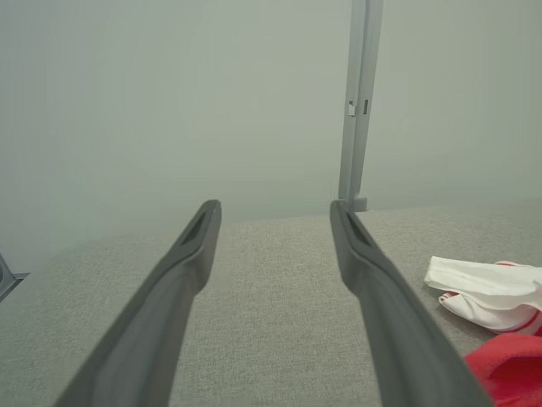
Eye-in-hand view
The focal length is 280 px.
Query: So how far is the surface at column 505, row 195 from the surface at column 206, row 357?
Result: around 97.3 cm
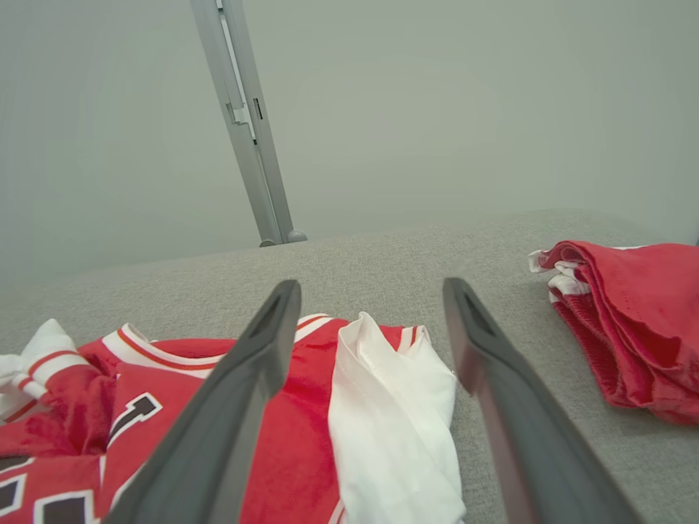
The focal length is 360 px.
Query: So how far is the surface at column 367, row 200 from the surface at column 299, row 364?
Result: around 53.7 cm
